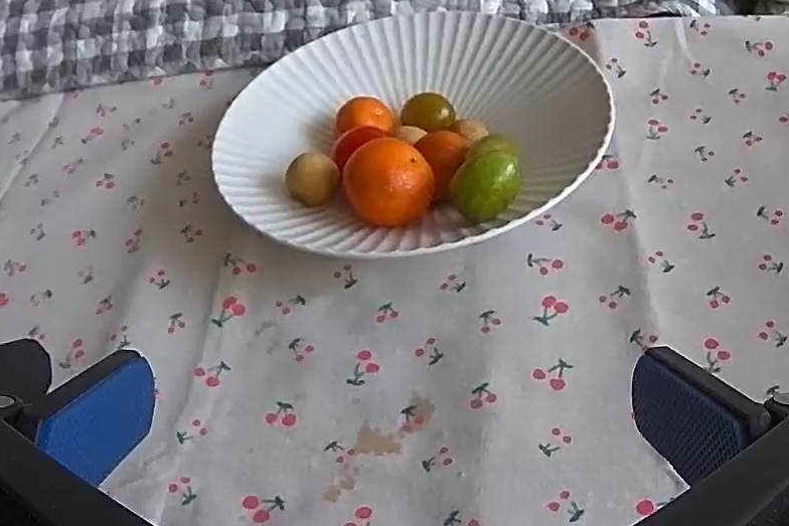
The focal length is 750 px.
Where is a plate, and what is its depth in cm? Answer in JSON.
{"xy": [513, 76], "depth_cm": 43.8}
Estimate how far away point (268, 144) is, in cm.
42.0
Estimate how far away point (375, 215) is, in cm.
35.0
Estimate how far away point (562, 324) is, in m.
0.326
